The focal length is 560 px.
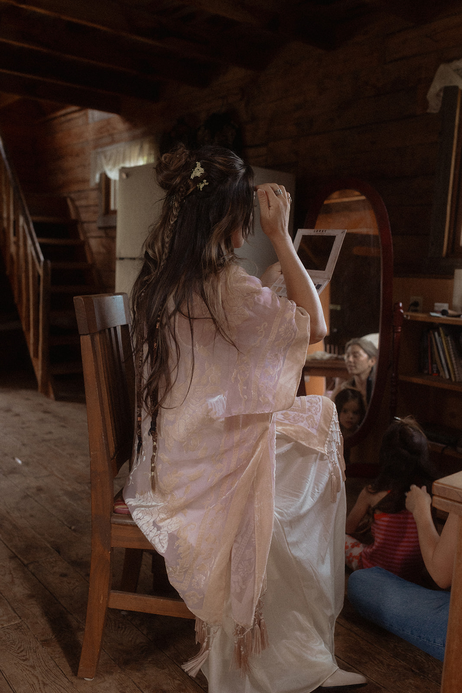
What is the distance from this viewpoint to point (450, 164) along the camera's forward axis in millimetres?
2797

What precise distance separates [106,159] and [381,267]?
12.0ft

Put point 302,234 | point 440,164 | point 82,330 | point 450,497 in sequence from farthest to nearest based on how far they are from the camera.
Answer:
point 440,164 → point 302,234 → point 82,330 → point 450,497

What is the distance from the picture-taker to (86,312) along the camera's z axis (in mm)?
1276

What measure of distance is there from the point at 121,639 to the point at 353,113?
3005 mm

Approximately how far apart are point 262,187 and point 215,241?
0.65 ft

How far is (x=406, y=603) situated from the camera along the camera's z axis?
1519 mm

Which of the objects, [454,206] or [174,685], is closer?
[174,685]

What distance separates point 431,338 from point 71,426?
224cm

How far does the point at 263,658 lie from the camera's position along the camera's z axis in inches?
50.4

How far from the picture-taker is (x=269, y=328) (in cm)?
118

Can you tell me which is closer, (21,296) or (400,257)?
(400,257)

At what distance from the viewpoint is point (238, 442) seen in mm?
1248

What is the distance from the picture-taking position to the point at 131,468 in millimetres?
1431

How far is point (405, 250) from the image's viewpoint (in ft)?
10.2

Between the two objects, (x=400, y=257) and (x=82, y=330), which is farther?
(x=400, y=257)

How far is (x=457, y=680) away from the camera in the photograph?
0.93 metres

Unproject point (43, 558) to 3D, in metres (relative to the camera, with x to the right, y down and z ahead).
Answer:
(-0.67, 0.75, 1.98)

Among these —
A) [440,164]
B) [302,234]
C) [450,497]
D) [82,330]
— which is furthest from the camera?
[440,164]

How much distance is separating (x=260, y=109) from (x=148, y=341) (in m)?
3.16

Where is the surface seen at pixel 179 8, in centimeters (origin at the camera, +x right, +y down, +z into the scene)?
(-34, -224, 367)

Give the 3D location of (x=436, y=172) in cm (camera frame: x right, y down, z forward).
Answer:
(105, -89, 284)

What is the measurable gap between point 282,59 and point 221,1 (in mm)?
835
